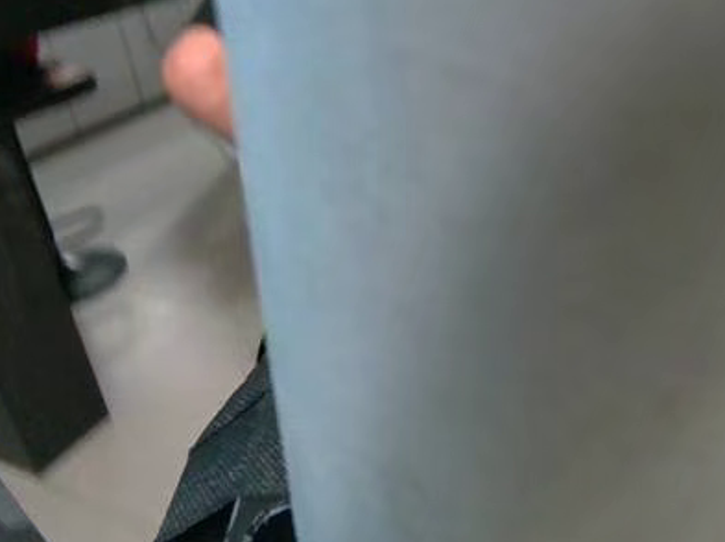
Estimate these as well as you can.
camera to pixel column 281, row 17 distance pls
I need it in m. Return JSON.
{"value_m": 0.054}

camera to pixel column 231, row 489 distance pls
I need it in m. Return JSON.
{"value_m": 0.071}

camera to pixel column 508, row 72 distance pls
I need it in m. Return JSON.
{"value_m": 0.047}

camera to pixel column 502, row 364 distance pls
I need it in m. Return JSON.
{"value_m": 0.054}

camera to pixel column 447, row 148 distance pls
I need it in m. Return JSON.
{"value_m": 0.050}

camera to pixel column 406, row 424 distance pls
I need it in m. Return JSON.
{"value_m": 0.060}

